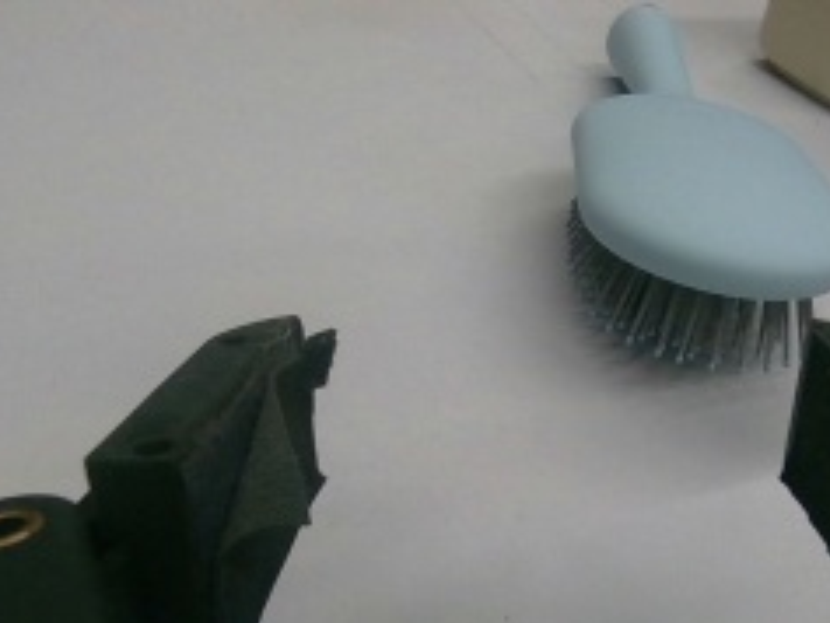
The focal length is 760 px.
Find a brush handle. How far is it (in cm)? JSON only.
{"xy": [646, 54], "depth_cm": 29.2}
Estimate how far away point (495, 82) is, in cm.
31.8
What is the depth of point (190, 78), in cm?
27.9
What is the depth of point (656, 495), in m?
0.172
